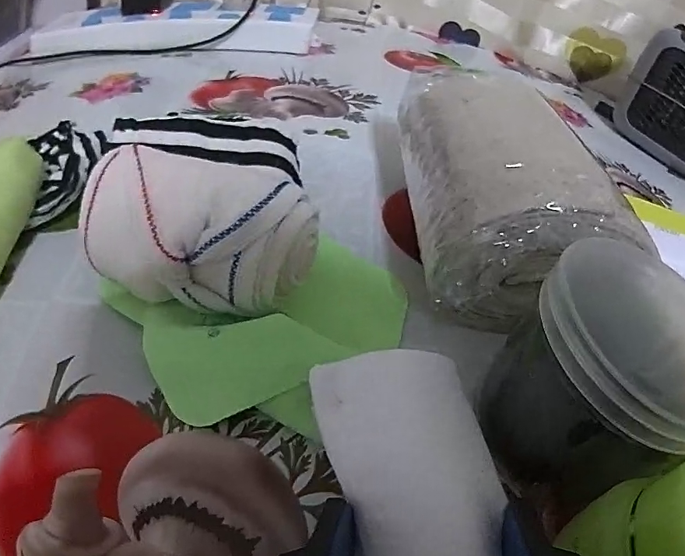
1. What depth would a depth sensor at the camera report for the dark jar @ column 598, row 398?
97 mm.
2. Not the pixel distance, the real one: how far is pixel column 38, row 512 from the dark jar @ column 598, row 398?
154 mm.
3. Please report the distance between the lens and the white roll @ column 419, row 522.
101 mm.
